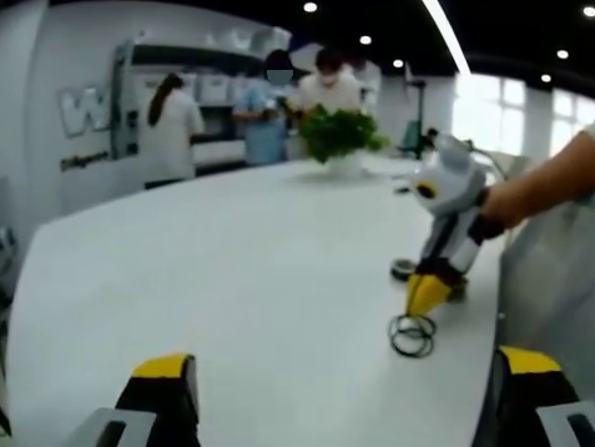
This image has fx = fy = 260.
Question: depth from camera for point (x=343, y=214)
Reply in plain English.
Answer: Somewhere near 62.6 cm.

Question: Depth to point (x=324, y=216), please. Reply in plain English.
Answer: That's 61.2 cm.

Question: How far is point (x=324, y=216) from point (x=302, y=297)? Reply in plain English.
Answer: Around 31.8 cm.

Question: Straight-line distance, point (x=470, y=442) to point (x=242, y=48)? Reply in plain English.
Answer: Somewhere around 293.7 cm.

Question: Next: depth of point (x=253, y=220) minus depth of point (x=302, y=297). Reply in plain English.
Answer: The gap is 27.9 cm.

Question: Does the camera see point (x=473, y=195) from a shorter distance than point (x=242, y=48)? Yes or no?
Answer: yes

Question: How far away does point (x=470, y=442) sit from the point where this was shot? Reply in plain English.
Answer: 11.3 cm, roughly.

